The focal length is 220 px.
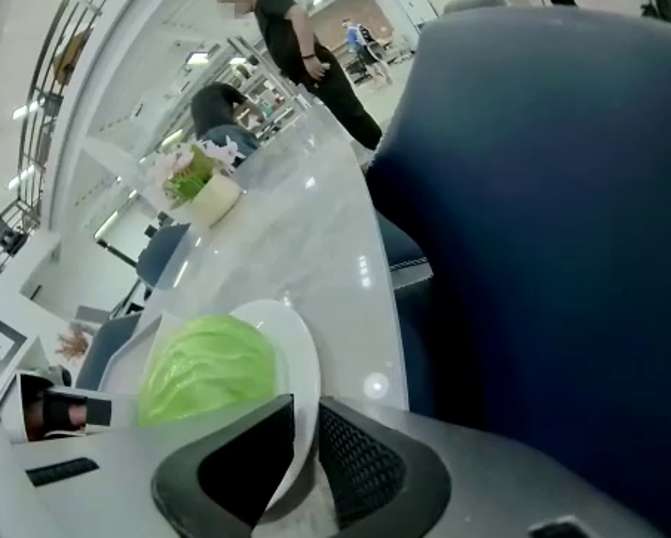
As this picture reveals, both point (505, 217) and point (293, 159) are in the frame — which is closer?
point (505, 217)

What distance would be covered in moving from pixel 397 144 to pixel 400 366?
21.1 cm

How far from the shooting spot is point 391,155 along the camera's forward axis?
23.4 cm

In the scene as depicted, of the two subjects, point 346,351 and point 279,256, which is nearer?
point 346,351

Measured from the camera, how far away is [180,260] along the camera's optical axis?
50.8 centimetres

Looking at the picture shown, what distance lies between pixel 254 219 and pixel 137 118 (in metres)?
2.804

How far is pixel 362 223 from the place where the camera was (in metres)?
0.170

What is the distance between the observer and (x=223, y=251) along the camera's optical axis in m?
0.321

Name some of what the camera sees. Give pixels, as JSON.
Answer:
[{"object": "plate", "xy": [299, 348]}, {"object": "cabbage", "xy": [208, 364]}]

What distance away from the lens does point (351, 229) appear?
0.174 metres

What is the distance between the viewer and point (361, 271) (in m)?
0.144

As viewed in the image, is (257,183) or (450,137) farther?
(257,183)

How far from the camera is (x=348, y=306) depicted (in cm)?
13.3

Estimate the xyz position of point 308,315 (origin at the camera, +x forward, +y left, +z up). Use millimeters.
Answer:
(147, 18, -32)

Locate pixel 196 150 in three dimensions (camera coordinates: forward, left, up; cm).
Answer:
(38.9, 28.1, 25.6)

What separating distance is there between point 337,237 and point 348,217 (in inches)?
0.81

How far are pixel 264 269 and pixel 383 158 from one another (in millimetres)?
185

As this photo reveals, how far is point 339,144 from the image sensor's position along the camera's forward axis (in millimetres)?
301
